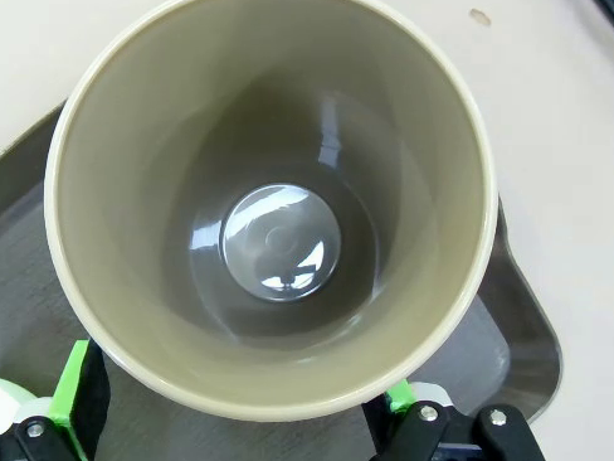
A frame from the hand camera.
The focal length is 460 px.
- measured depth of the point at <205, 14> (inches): 4
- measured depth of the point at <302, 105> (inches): 5
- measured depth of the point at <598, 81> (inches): 10
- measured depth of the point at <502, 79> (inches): 10
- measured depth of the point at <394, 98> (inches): 4
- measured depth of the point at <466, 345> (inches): 10
